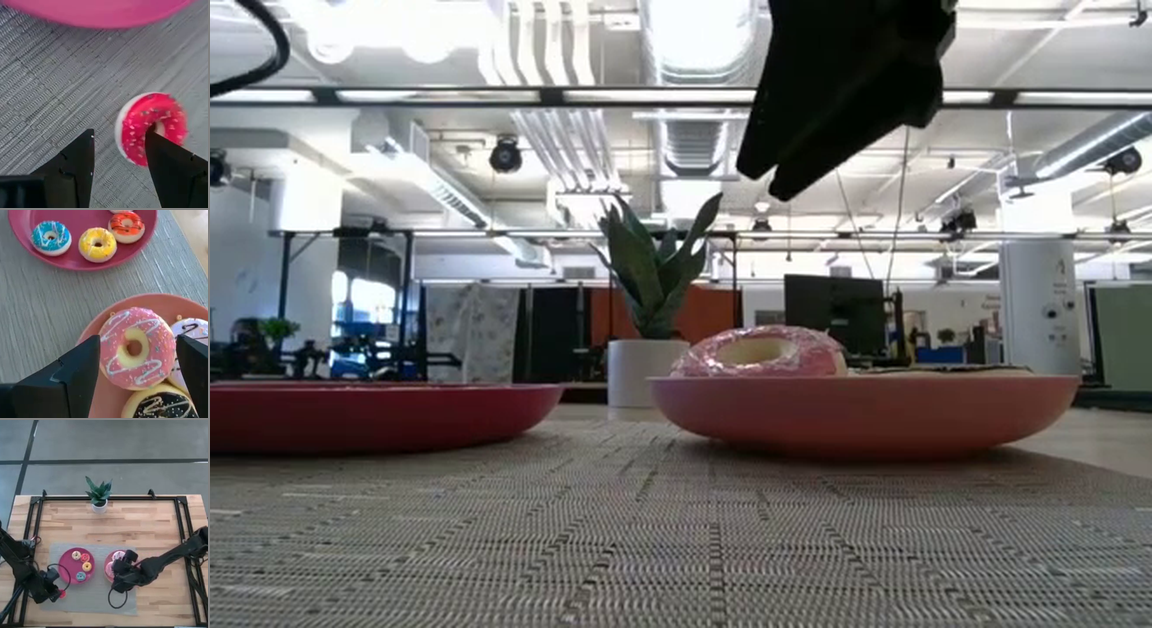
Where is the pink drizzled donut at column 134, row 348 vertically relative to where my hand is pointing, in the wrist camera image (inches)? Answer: 1.8 in down.
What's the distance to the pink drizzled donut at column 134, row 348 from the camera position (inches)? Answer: Approx. 7.6 in.
